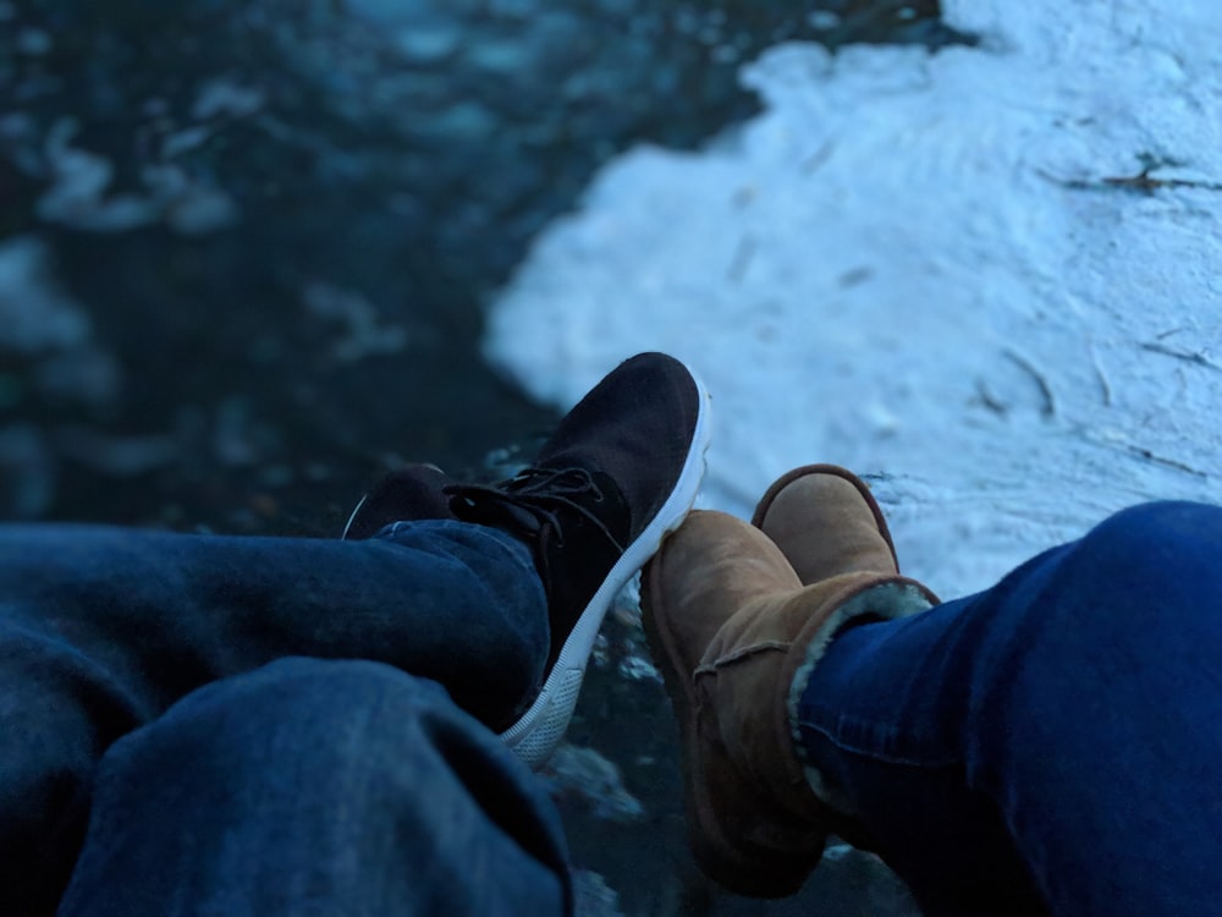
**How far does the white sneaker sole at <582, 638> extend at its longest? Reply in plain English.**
About 25.5 centimeters, I think.

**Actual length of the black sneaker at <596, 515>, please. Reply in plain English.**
Roughly 27.6 centimeters.

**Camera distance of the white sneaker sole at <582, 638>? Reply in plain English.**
I'd estimate 90.6 centimeters.

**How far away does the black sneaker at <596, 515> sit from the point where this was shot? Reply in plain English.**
Around 93.1 centimeters.

